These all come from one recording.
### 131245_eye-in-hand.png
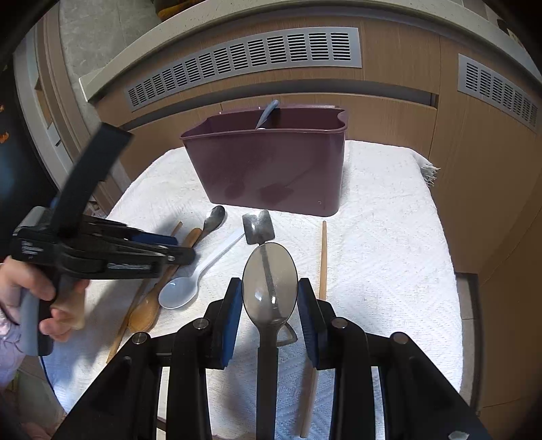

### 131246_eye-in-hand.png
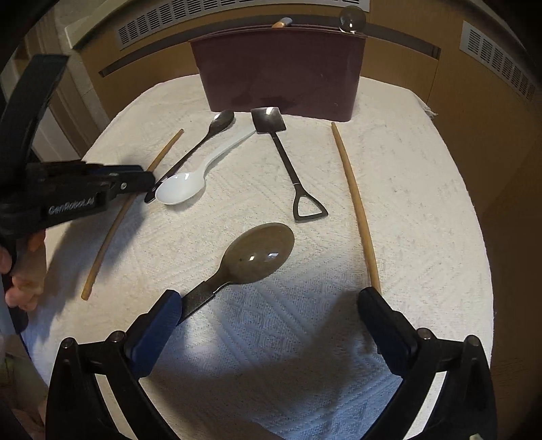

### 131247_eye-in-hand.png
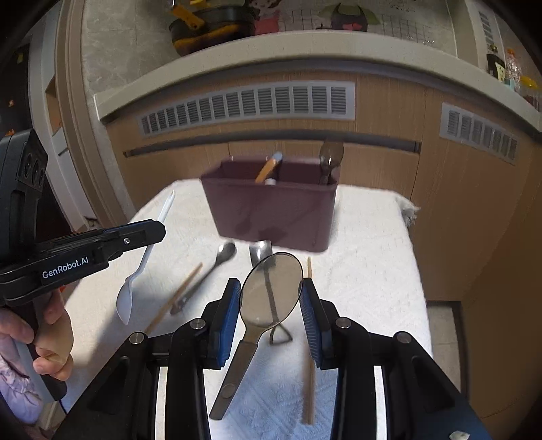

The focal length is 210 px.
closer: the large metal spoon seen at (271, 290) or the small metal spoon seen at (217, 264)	the large metal spoon
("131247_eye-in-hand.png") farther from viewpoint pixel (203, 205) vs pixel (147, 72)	pixel (147, 72)
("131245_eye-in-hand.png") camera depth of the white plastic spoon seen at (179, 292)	19.0 centimetres
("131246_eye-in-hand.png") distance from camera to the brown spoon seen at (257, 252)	12.3 centimetres
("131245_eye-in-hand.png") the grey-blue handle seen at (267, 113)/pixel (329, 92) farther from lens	pixel (329, 92)
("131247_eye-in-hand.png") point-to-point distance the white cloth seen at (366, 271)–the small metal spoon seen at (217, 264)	20.6 centimetres
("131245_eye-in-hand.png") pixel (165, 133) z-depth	47.6 centimetres
